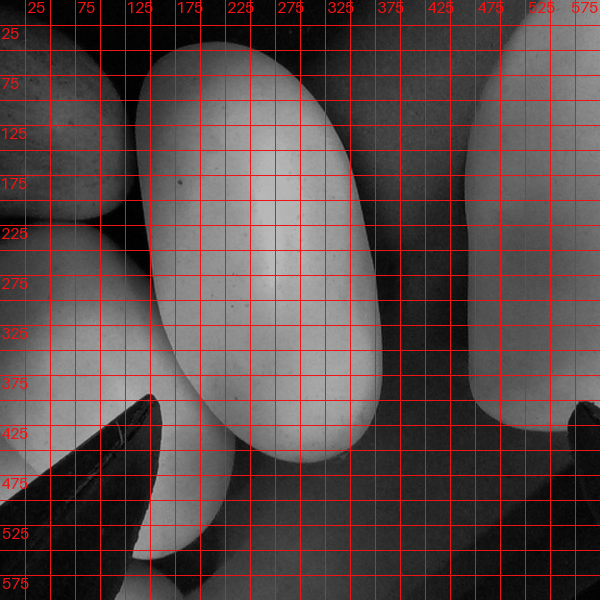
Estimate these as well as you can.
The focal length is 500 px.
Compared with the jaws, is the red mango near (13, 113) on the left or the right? left
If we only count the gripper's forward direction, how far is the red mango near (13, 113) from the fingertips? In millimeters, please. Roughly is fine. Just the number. 60
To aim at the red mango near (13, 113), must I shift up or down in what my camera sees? up
